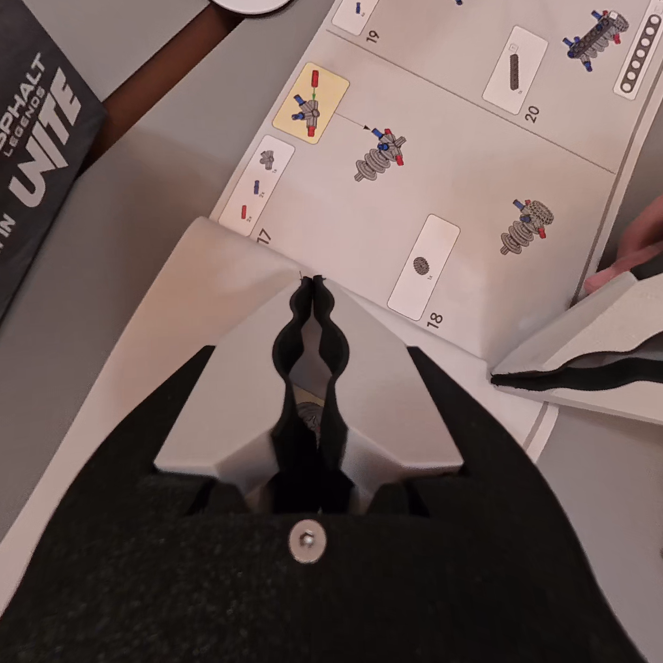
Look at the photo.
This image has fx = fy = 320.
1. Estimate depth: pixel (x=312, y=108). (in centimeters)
Approximately 16.6 cm
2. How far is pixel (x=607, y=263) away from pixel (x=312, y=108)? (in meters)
Approximately 0.179 m
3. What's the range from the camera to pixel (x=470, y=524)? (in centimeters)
Approximately 5.8 cm
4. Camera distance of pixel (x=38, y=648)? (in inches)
Approximately 1.5 in
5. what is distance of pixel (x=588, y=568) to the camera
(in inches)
Approximately 2.1 in
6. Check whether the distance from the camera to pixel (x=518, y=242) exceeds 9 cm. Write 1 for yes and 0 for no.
1
